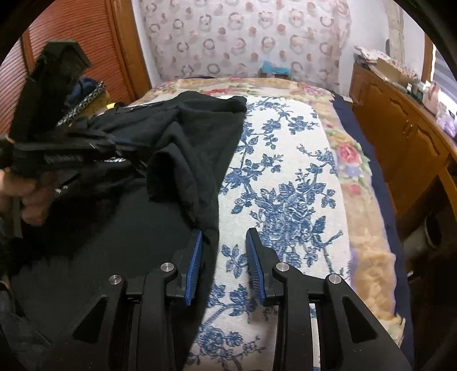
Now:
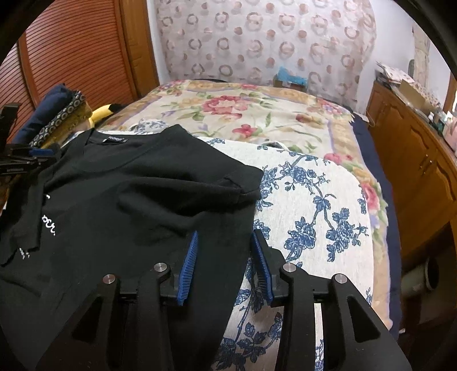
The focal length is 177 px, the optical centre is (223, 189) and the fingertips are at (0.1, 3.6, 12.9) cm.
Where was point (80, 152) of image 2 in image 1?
[112, 119]
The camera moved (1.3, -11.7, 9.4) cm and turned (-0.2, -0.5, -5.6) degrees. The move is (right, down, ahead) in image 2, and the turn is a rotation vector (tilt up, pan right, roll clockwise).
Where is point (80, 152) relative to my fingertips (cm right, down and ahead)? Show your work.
In image 1: (112, 119)
Lens distortion: too large to triangulate
Depth by eye ~ 21.3 cm
Right of the camera ~ -23.4 cm
Down from the camera ~ -6.1 cm
From the fingertips = (right, down, depth) - fingertips = (-23.4, -6.1, 21.3) - (0.1, 3.6, 12.9) = (-23.5, -9.7, 8.4) cm
Between the fingers? no
